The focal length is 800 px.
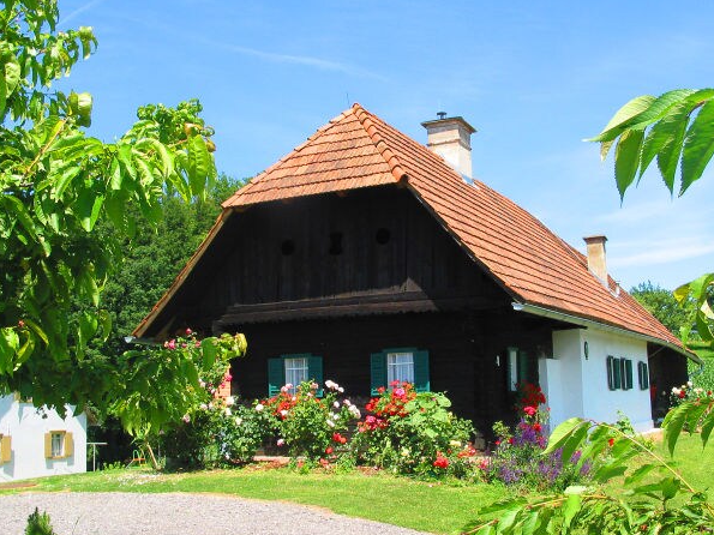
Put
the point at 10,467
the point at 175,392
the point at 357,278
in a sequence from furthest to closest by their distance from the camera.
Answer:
1. the point at 10,467
2. the point at 357,278
3. the point at 175,392

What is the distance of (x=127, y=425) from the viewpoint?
4178 mm

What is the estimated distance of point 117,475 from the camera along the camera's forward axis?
50.5ft

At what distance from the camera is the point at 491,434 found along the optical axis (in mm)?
14904

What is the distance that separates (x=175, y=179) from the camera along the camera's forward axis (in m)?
3.07

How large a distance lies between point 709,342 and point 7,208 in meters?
2.70

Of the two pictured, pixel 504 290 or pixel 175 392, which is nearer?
pixel 175 392

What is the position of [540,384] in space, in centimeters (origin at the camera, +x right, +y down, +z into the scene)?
(376, 240, 1651)

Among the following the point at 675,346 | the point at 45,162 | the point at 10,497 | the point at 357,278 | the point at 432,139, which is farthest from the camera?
the point at 675,346

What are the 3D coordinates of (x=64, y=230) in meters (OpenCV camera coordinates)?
(-1.32, -0.17, 3.63)

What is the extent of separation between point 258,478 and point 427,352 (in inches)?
167

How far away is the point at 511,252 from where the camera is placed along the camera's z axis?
17.1m

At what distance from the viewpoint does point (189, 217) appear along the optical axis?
41.0m

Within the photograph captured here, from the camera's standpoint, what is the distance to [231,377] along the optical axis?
16210 mm

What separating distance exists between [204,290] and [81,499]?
6.03 meters

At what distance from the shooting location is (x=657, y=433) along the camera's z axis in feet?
75.1

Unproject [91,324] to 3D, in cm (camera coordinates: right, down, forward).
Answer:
(-121, 26, 367)

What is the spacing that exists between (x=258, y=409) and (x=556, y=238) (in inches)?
605

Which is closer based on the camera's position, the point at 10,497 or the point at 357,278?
the point at 10,497

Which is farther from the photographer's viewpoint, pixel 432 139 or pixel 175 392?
pixel 432 139

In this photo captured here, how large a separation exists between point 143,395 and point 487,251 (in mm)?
11470

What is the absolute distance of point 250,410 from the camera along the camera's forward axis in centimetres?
1557

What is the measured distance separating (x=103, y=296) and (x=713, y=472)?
27.4 m
